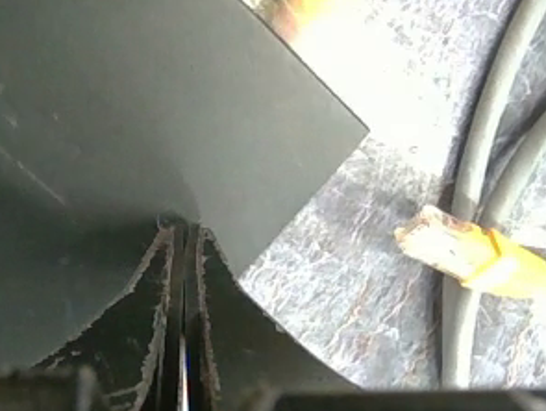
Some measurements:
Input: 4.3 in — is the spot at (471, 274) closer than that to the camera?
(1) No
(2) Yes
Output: 1
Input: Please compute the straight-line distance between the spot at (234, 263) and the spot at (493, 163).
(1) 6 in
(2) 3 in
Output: 2
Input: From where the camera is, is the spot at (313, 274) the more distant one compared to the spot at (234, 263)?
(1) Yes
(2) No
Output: 1
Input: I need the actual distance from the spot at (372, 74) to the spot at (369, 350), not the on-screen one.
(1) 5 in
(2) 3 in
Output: 2
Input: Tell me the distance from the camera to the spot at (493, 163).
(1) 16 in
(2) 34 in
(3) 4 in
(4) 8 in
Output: 4
